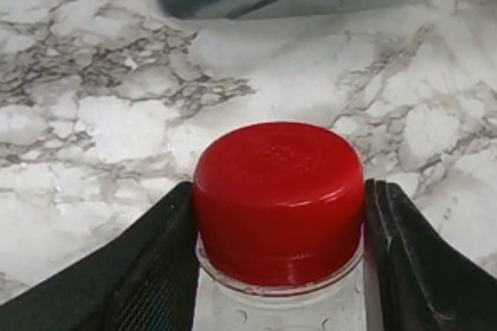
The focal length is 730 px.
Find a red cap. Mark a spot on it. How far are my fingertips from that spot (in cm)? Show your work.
Where the fingertips would meet: at (281, 197), depth ≈ 14.9 cm
Red cap: at (277, 182), depth ≈ 13.4 cm
Ahead = object depth - fingertip depth = 13.4 - 14.9 = -1.5 cm
Right of the fingertips ≈ 0.0 cm
Down from the fingertips ≈ -0.5 cm
Total distance = √(ahead² + right² + down²) = √((-1.5)² + 0.0² + (-0.5)²) = 1.6 cm
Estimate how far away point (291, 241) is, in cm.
13.2
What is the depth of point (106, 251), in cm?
10.4
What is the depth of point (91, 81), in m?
0.438
